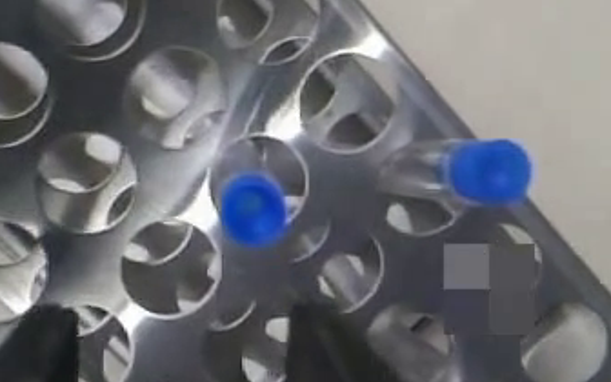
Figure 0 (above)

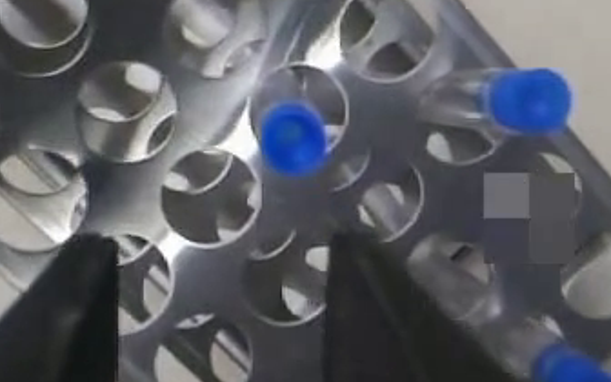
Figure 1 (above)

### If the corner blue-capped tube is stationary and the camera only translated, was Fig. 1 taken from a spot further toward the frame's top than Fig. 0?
No

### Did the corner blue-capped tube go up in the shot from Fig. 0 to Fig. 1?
Yes

